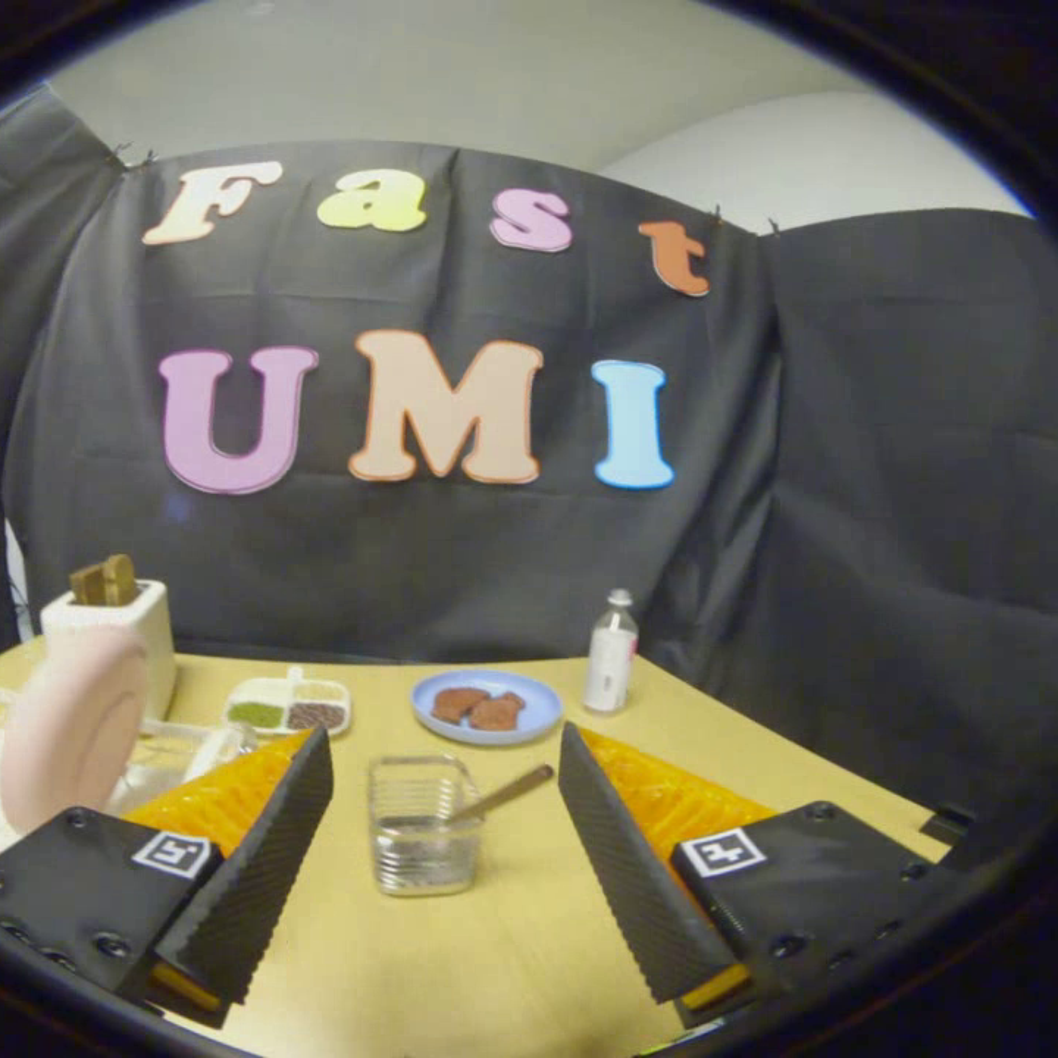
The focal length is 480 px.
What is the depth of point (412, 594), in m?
0.930
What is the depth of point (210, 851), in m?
0.062
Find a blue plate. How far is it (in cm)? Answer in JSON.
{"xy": [540, 717], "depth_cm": 58.1}
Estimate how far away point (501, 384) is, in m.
0.909
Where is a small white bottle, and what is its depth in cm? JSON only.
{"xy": [610, 644], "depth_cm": 62.1}
